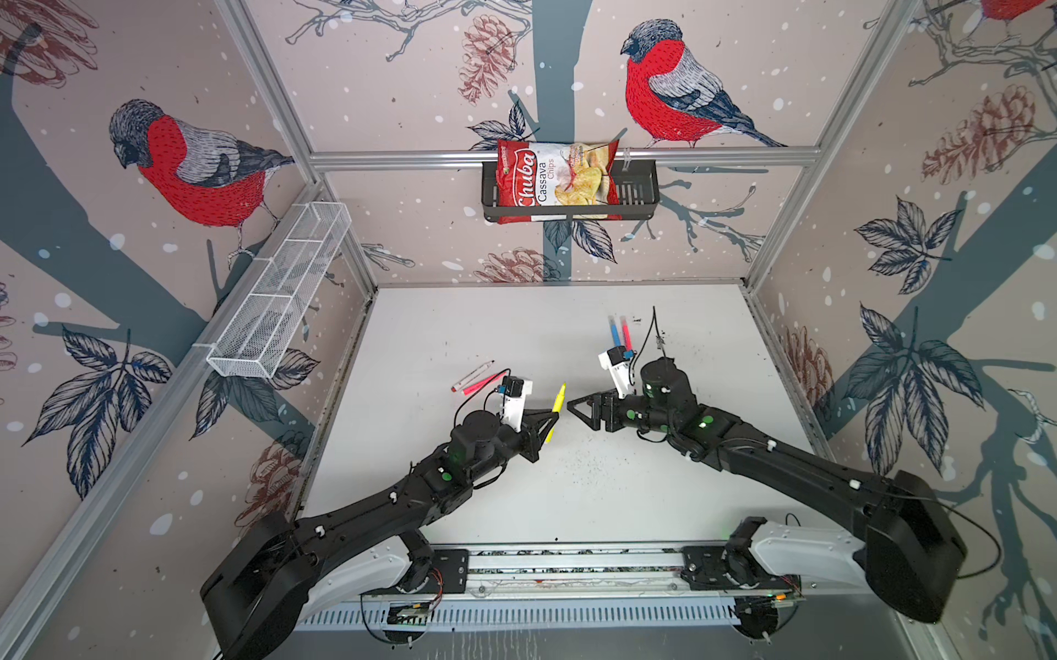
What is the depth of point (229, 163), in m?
0.74
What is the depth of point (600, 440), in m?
0.91
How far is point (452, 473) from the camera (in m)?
0.63
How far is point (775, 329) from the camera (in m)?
1.17
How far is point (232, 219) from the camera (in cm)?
74.5
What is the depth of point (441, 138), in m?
0.92
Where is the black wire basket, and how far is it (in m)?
(638, 182), 0.961 m
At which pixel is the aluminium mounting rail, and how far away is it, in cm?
(498, 572), 75.9 cm
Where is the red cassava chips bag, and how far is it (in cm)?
(532, 172), 89.0 cm
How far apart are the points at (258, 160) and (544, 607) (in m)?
1.02
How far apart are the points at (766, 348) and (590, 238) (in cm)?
57.2
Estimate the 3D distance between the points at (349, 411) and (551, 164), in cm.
75.7
